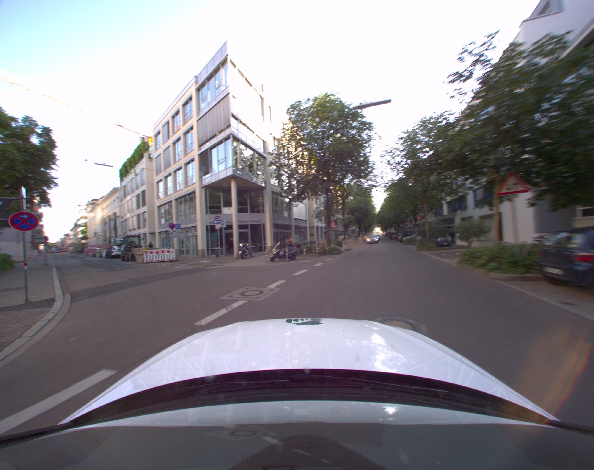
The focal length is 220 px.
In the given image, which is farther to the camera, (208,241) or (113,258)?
(113,258)

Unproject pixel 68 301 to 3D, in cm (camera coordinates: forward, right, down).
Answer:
(686, -717, 205)

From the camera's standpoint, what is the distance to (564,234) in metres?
5.34

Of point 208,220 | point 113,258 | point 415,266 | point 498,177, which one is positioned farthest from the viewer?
point 113,258

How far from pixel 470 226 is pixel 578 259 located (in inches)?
966

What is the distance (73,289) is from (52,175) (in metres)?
20.1

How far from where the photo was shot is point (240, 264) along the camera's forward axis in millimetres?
14705

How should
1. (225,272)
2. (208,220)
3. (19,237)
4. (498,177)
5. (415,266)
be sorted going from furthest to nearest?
(19,237)
(208,220)
(225,272)
(415,266)
(498,177)

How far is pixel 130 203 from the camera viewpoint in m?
38.5

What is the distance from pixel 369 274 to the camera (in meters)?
8.04

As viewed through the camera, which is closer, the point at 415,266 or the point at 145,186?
the point at 415,266

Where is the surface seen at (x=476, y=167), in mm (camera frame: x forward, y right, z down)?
(8765, 6927, -2582)

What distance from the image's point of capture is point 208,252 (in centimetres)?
2111

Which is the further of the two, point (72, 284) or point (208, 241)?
point (208, 241)

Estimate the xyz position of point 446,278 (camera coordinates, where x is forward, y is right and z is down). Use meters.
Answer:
(7.05, 4.61, 1.41)

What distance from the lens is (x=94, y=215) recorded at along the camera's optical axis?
70016 millimetres

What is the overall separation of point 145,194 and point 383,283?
36679 millimetres

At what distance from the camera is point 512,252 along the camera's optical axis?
24.2 ft

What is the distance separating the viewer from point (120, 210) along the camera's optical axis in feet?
146

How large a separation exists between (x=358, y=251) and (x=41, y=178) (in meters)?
25.4

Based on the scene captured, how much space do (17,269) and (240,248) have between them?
1931cm

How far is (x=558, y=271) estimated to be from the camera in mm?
5114

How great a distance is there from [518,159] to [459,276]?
4.25m
